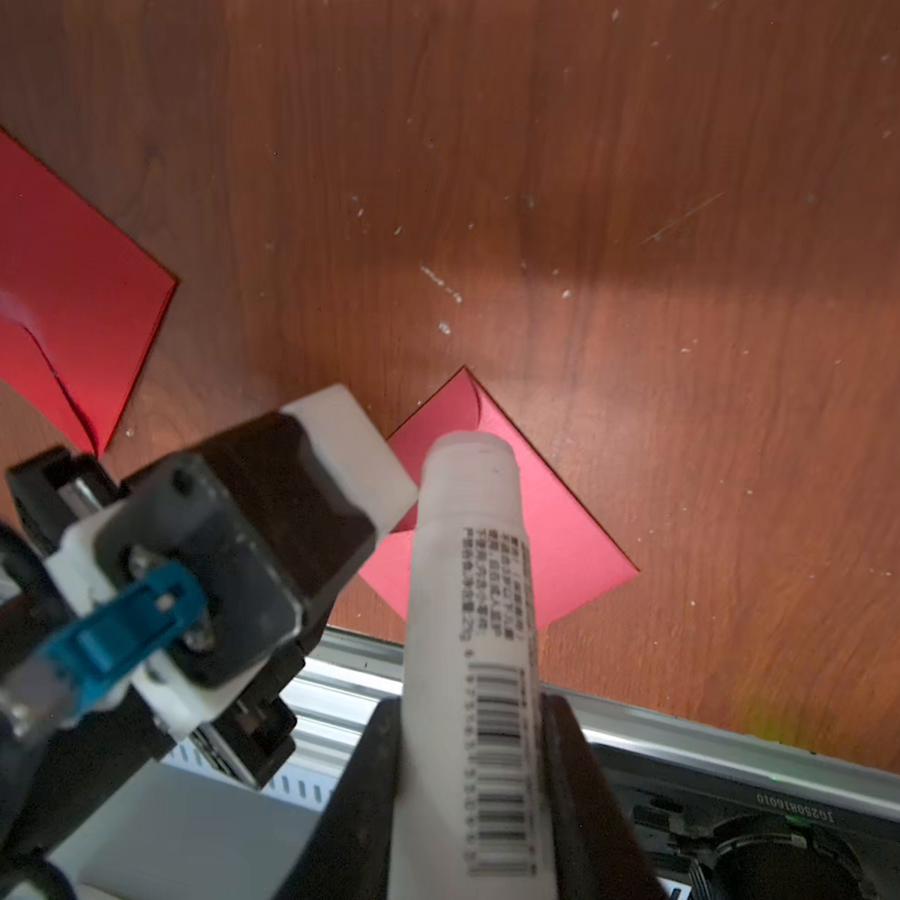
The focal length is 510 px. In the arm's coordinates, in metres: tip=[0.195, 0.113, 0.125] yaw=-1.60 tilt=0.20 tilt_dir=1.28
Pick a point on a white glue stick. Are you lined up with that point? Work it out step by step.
White glue stick: pixel (469, 808)
Where the gripper would land: (536, 457)
Offset right in the image: about 0.003 m
Offset up in the image: about 0.012 m (as if seen from straight overhead; perspective puts the point's pixel below the landing spot)
Image right, in the arm's axes = (cos(yaw), sin(yaw)) = (cos(-1.60), sin(-1.60)) = (-0.029, -1.000)
Image up, in the arm's axes = (-sin(yaw), cos(yaw)) = (1.000, -0.029)
Move = offset right * image right + offset up * image up = 0.003 * (-0.029, -1.000) + 0.012 * (1.000, -0.029) = (0.012, -0.003) m
New position = tip + move = (0.195, 0.113) + (0.012, -0.003) = (0.207, 0.110) m
Distance to move = sqrt(0.012^2 + (-0.003)^2) = 0.012 m
Lined up (within 0.02 m)? 0.012 < 0.02, so yes
